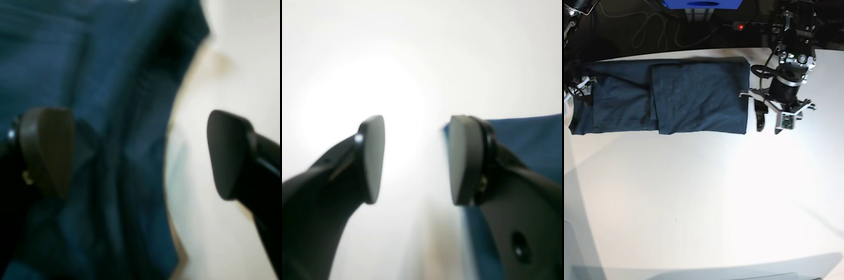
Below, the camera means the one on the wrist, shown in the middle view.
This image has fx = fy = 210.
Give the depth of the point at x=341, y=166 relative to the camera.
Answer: 7.7 centimeters from the camera.
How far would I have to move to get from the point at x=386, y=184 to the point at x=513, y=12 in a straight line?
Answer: Roughly 24.0 centimeters in a straight line.
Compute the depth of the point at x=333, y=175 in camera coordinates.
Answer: It's about 7.2 centimeters away.
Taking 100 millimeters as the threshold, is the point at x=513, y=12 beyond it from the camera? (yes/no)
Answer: yes
